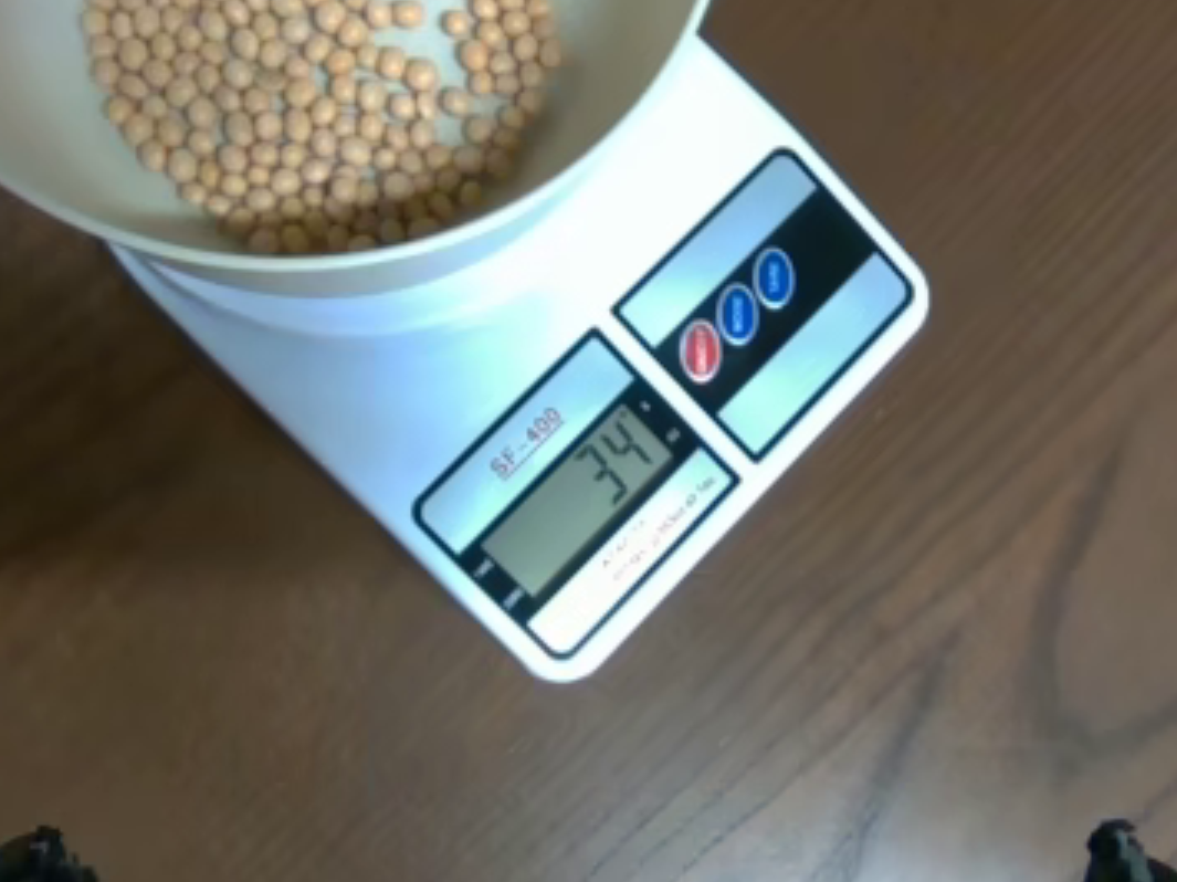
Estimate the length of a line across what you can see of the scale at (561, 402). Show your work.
Physical size ≈ 15.2 cm
Opposite edges: (335, 479), (736, 73)
Size in the image = √((736 − 335)² + (479 − 73)²) = 571 px
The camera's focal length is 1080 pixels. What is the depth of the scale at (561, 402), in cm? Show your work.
Depth = focal length × physical size / size in the image = 1080 × 15.2 / 571 = 28.7 cm
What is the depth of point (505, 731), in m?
0.282
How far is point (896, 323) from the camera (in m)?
0.294
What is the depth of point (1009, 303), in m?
0.313
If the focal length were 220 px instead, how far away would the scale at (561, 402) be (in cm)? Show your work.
Depth = focal length × physical size / size in the image = 220 × 15.2 / 571 = 5.9 cm
